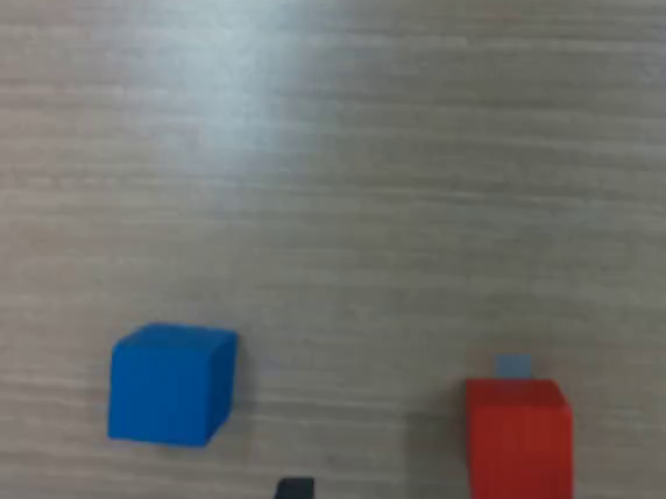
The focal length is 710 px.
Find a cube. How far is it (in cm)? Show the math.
Position in the image: (171, 370)
Opposite edges: (111, 379), (231, 389)
Span in pixels = √((231 - 111)² + (389 - 379)²) = 120 px
Real span ≈ 3.3 cm
Distance = focal length · real span / span in pixels = 710 · 3.3 / 120 = 19.5 cm
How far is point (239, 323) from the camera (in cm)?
20.6
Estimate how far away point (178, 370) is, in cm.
18.1
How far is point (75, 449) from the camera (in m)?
0.213
